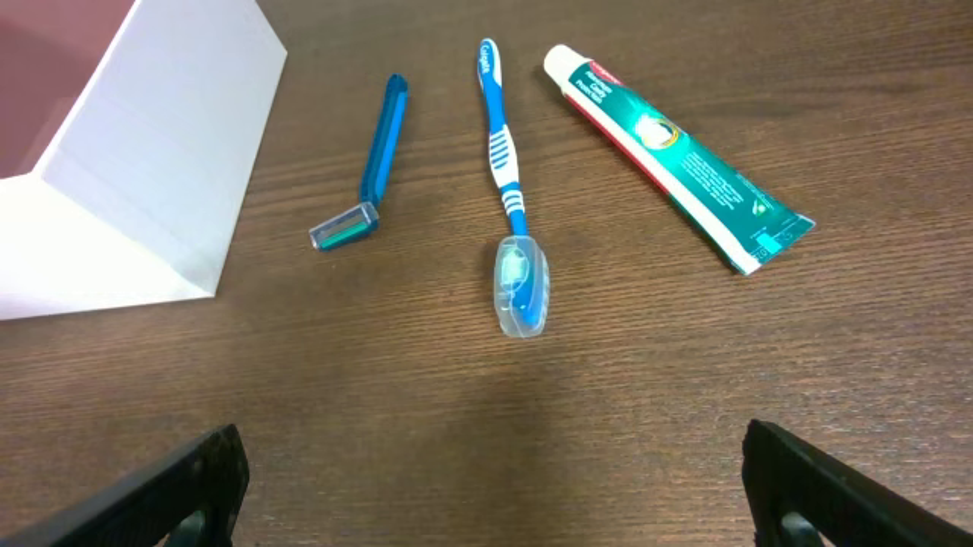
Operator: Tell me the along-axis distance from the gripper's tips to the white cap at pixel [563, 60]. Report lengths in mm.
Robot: 193 mm
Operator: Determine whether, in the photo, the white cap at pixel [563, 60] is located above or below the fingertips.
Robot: Above
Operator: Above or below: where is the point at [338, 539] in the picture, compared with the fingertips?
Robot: Below
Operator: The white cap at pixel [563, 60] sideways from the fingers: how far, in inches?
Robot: Right by 1.5 in
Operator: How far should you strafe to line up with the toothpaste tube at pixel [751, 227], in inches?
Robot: Right by 4.1 in
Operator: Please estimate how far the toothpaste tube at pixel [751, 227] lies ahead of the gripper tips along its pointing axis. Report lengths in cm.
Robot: 11.0 cm
